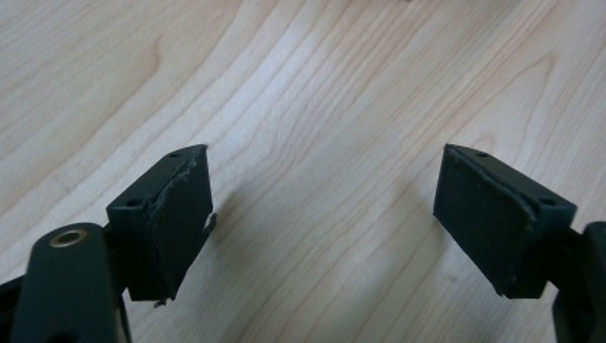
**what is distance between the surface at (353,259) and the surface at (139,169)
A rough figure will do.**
8 cm

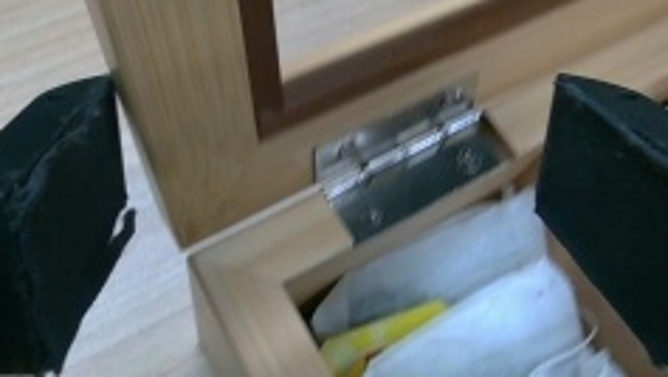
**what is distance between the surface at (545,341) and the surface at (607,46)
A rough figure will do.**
7 cm

